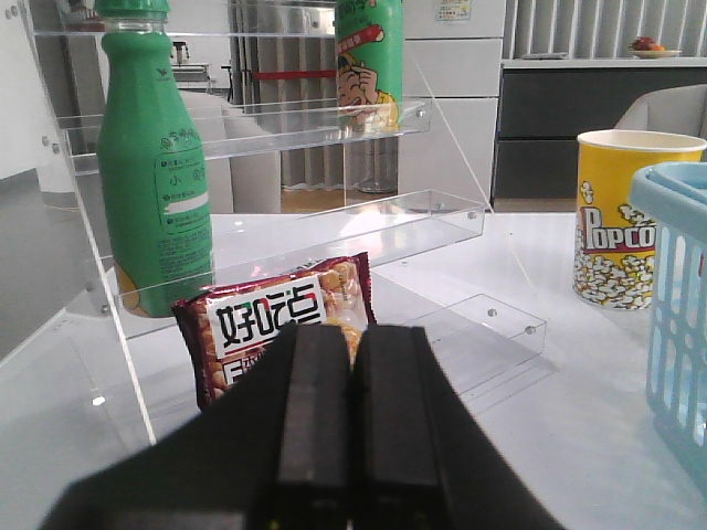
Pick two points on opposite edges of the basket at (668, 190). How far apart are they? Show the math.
True size ~ 19.9 cm
Edge pixels: (668, 162), (668, 445)
Size in pixels = 445 - 162 = 283 px
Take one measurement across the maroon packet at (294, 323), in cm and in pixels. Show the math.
True size ~ 13.3 cm
Edge pixels: (189, 352), (370, 303)
Size in pixels = sqrt((370 - 189)**2 + (352 - 303)**2) = 188 px
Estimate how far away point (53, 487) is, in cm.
35.9
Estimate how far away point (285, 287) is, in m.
0.358
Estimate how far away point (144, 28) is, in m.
0.322
